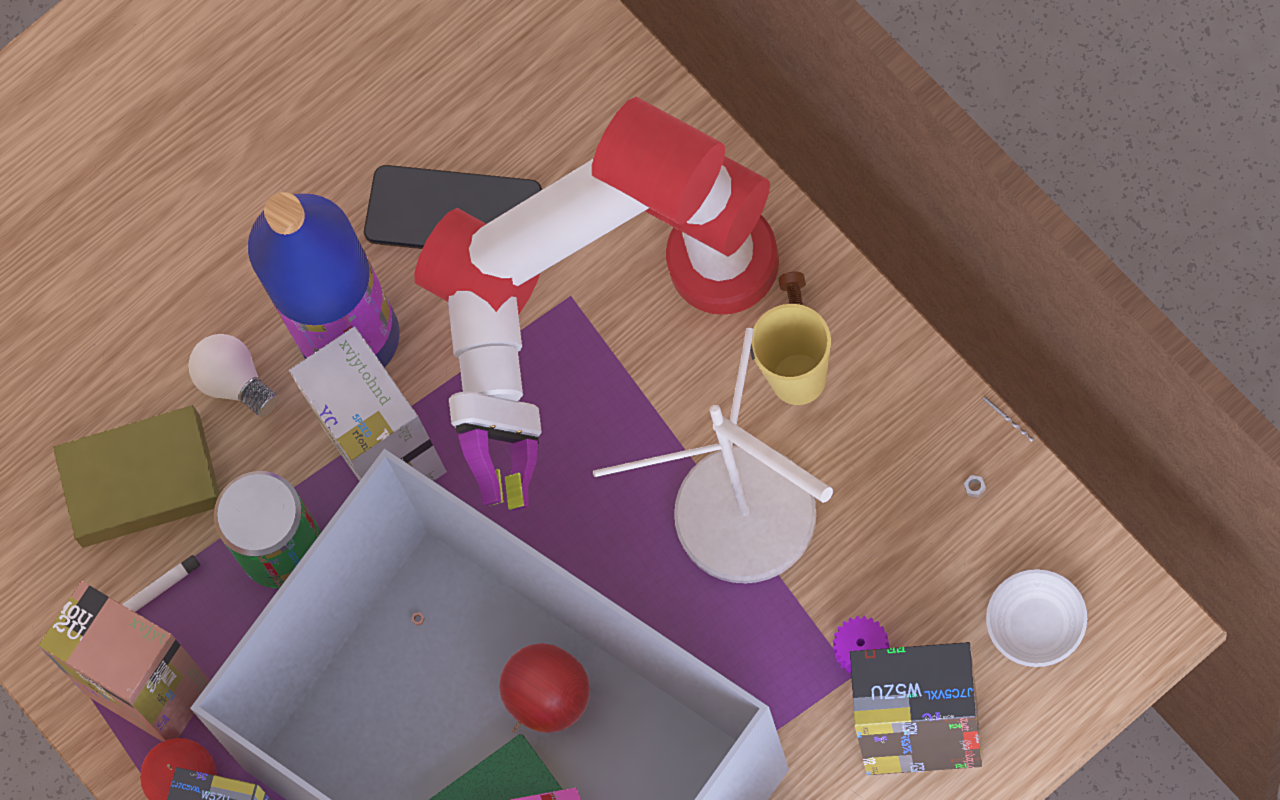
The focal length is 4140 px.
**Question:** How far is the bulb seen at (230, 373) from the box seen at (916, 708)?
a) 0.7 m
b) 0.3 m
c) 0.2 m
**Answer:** a) 0.7 m

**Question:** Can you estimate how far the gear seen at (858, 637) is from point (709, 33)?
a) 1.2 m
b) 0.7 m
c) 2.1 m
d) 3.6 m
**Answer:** b) 0.7 m

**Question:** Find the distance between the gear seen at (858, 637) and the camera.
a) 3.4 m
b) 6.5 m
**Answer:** a) 3.4 m

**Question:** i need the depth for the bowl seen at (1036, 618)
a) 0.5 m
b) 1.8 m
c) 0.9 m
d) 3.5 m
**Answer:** d) 3.5 m

